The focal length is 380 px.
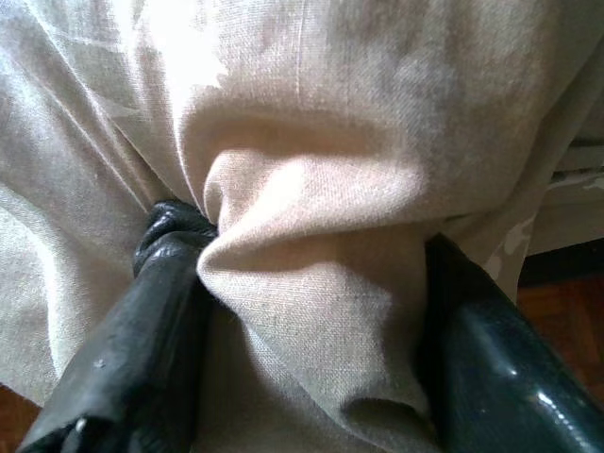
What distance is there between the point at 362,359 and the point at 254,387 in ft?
0.085

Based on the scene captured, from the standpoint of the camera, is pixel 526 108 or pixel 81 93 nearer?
pixel 526 108

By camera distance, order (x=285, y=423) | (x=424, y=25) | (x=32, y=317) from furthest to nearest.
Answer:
1. (x=32, y=317)
2. (x=285, y=423)
3. (x=424, y=25)

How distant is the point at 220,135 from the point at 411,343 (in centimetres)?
4.9

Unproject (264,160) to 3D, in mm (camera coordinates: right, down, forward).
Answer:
(-6, -10, 66)

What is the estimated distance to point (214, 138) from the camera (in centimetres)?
6.7

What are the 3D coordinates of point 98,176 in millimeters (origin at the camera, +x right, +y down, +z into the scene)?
(-48, -10, 89)

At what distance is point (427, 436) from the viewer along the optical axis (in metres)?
0.064

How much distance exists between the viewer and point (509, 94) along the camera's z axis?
0.181 ft

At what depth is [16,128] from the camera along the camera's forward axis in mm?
86

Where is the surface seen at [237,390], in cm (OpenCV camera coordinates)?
(-1.3, 3.4, 7.4)

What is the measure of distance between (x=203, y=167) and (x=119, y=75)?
2.5 centimetres

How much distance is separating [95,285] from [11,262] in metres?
0.027

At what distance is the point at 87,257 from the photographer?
0.304 feet

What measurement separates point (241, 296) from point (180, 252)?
0.72 inches

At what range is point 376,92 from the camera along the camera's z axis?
0.054 metres

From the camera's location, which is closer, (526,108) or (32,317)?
(526,108)

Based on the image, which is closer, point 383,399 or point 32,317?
point 383,399

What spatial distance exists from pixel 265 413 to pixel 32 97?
3.39 inches

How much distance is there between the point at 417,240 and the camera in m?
0.065

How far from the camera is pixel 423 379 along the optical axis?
2.61 inches

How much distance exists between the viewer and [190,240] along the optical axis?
0.081m

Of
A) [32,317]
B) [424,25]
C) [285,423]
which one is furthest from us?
[32,317]
